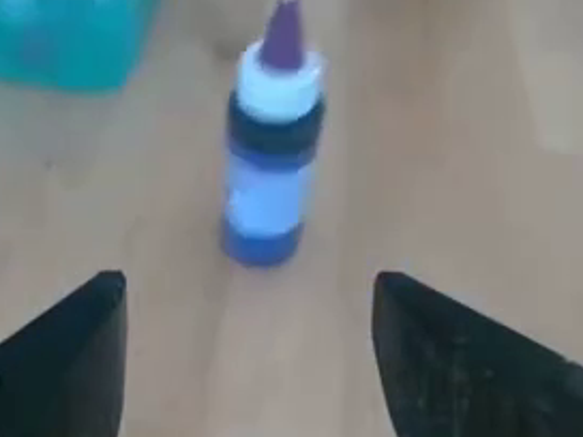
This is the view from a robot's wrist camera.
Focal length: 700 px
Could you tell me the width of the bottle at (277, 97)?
Something like 33 millimetres.
